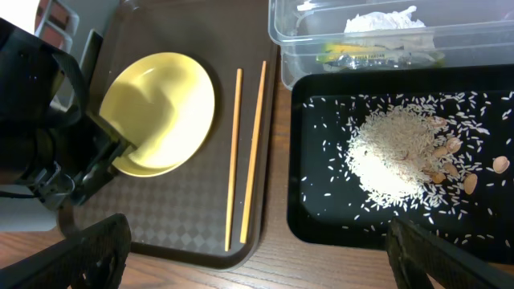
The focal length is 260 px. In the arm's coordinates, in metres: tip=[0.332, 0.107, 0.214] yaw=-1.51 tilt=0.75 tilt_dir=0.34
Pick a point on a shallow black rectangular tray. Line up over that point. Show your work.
Shallow black rectangular tray: pixel (322, 213)
Where the gripper would land: (302, 227)
Offset right in the picture ≈ 0.023 m
Offset up in the picture ≈ 0.015 m
Picture right, in the arm's axes = (cos(yaw), sin(yaw)) = (cos(-1.51), sin(-1.51)) = (0.061, -0.998)
Picture up, in the arm's axes = (-sin(yaw), cos(yaw)) = (0.998, 0.061)
Move = offset right × picture right + offset up × picture up = 0.023 × (0.061, -0.998) + 0.015 × (0.998, 0.061) = (0.016, -0.022) m
New position = tip + move = (0.332, 0.107) + (0.016, -0.022) = (0.348, 0.085) m
Length of the move = √(0.016² + (-0.022)²) = 0.027 m
Lined up before moving (within 0.02 m)? 0.027 ≥ 0.02, so no
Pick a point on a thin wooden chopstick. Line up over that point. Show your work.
Thin wooden chopstick: pixel (245, 224)
Where the gripper would land: (302, 227)
Offset right in the picture ≈ -0.067 m
Offset up in the picture ≈ 0.002 m
Picture right, in the arm's axes = (cos(yaw), sin(yaw)) = (cos(-1.51), sin(-1.51)) = (0.061, -0.998)
Picture up, in the arm's axes = (-sin(yaw), cos(yaw)) = (0.998, 0.061)
Move = offset right × picture right + offset up × picture up = -0.067 × (0.061, -0.998) + 0.002 × (0.998, 0.061) = (-0.002, 0.067) m
New position = tip + move = (0.332, 0.107) + (-0.002, 0.067) = (0.330, 0.174) m
Length of the move = √((-0.002)² + 0.067²) = 0.067 m
Lined up before moving (within 0.02 m)? 0.067 ≥ 0.02, so no
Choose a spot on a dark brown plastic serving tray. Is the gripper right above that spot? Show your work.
Dark brown plastic serving tray: pixel (172, 204)
Where the gripper would land: (302, 227)
Offset right in the picture ≈ -0.170 m
Offset up in the picture ≈ 0.026 m
Picture right, in the arm's axes = (cos(yaw), sin(yaw)) = (cos(-1.51), sin(-1.51)) = (0.061, -0.998)
Picture up, in the arm's axes = (-sin(yaw), cos(yaw)) = (0.998, 0.061)
Move = offset right × picture right + offset up × picture up = -0.170 × (0.061, -0.998) + 0.026 × (0.998, 0.061) = (0.016, 0.171) m
New position = tip + move = (0.332, 0.107) + (0.016, 0.171) = (0.348, 0.278) m
Length of the move = √(0.016² + 0.171²) = 0.172 m
Lined up (within 0.02 m)? 0.172 ≥ 0.02, so no
